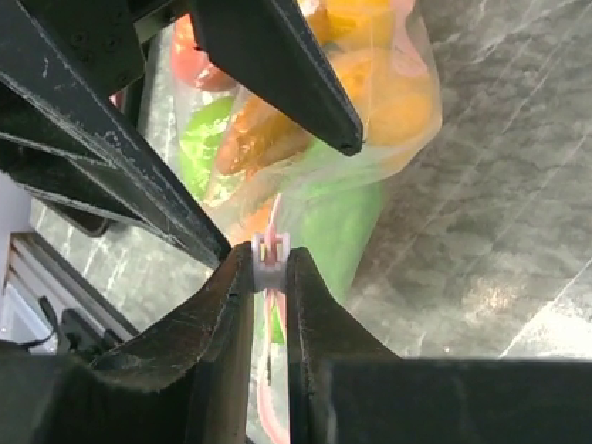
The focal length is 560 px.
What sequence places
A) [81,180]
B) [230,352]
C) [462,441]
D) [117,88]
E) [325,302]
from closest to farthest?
[462,441] → [230,352] → [325,302] → [81,180] → [117,88]

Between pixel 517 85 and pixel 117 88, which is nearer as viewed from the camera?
pixel 117 88

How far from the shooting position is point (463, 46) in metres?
0.301

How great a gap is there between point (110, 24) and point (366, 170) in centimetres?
11.8

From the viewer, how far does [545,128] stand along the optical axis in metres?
0.273

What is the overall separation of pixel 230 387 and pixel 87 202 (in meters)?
0.104

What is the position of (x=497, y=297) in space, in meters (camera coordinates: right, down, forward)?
(0.105, 0.039, 0.293)

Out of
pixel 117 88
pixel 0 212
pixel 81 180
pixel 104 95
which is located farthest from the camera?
pixel 0 212

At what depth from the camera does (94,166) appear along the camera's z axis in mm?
153

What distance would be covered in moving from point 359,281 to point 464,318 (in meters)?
0.072

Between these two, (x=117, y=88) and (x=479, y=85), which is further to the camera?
(x=479, y=85)

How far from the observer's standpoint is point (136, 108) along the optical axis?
52.5cm

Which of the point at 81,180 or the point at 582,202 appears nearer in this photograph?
the point at 81,180

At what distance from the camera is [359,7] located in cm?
24.4

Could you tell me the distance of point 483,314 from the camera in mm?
299

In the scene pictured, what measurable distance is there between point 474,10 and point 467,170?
87mm

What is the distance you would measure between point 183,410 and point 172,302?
0.469 meters

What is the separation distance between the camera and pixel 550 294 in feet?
0.900

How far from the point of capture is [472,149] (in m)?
0.300

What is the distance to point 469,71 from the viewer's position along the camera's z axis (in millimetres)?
299

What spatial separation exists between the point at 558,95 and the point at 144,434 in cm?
27.3

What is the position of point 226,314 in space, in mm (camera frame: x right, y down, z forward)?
(-12, 16, 97)

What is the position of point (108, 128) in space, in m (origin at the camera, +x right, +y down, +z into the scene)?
(-0.043, -0.022, 0.127)
